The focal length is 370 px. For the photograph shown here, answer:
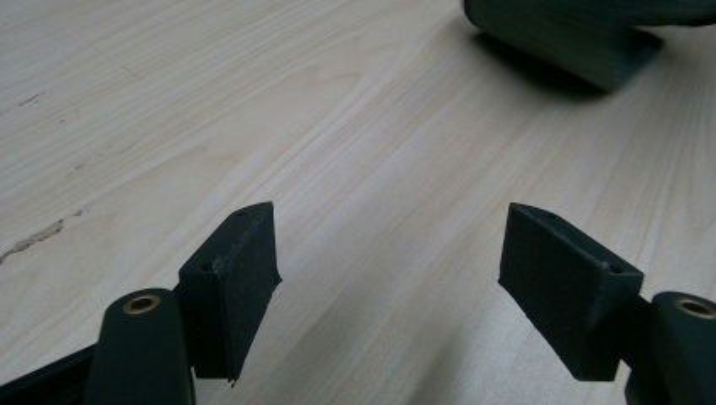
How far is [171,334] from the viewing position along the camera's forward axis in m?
0.061

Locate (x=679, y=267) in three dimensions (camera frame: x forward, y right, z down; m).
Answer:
(0.139, 0.124, 0.025)

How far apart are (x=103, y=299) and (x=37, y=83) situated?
0.137 meters

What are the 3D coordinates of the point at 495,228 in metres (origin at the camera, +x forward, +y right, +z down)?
(0.147, 0.056, 0.011)

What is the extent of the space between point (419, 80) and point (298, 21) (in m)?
0.089

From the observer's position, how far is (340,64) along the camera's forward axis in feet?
0.664

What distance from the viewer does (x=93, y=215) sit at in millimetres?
144

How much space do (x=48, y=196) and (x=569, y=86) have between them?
255mm

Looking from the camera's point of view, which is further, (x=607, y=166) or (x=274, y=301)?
(x=607, y=166)

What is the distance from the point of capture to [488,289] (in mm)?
132

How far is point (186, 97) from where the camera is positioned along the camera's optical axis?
7.25 inches

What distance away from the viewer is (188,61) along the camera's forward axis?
20.1 cm

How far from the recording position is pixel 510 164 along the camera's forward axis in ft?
0.543

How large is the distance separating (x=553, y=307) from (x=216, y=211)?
0.399ft

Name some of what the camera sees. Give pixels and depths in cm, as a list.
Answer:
- pouch (574, 37): 18.0 cm

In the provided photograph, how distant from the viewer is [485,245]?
14.2cm

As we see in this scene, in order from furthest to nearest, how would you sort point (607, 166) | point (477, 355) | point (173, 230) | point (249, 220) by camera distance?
point (607, 166)
point (173, 230)
point (477, 355)
point (249, 220)

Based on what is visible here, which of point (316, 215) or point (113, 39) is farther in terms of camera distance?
point (113, 39)
